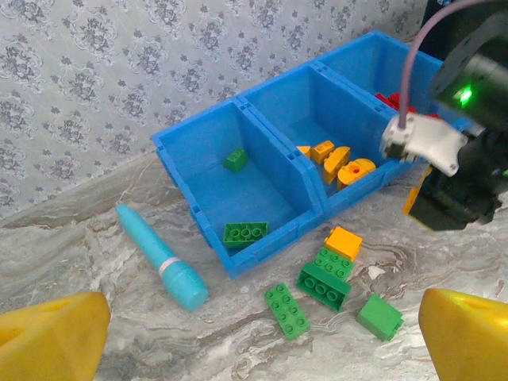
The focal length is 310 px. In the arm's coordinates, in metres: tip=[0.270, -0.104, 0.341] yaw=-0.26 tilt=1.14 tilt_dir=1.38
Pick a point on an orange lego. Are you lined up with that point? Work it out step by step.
Orange lego: pixel (343, 242)
Where the gripper would land, going straight down: below the picture
Offset right in the picture ≈ 0.070 m
Offset up in the picture ≈ 0.182 m
Picture right, in the arm's axes = (cos(yaw), sin(yaw)) = (cos(-0.26), sin(-0.26)) = (0.966, -0.257)
Picture up, in the arm's axes = (-sin(yaw), cos(yaw)) = (0.257, 0.966)
Move = offset right * picture right + offset up * picture up = 0.070 * (0.966, -0.257) + 0.182 * (0.257, 0.966) = (0.114, 0.158) m
Goal = tip + move = (0.270, -0.104) + (0.114, 0.158) = (0.384, 0.054) m
Distance to move = sqrt(0.114^2 + 0.158^2) = 0.195 m
Lined up (within 0.02 m)? 0.195 >= 0.02, so no
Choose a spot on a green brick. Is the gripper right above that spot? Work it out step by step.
Green brick: pixel (294, 323)
Where the gripper would land, going straight down: below the picture
Offset right in the picture ≈ -0.004 m
Offset up in the picture ≈ 0.084 m
Picture right, in the arm's axes = (cos(yaw), sin(yaw)) = (cos(-0.26), sin(-0.26)) = (0.966, -0.257)
Picture up, in the arm's axes = (-sin(yaw), cos(yaw)) = (0.257, 0.966)
Move = offset right * picture right + offset up * picture up = -0.004 * (0.966, -0.257) + 0.084 * (0.257, 0.966) = (0.018, 0.082) m
Goal = tip + move = (0.270, -0.104) + (0.018, 0.082) = (0.288, -0.022) m
Distance to move = sqrt(0.018^2 + 0.082^2) = 0.084 m
Lined up (within 0.02 m)? 0.084 >= 0.02, so no
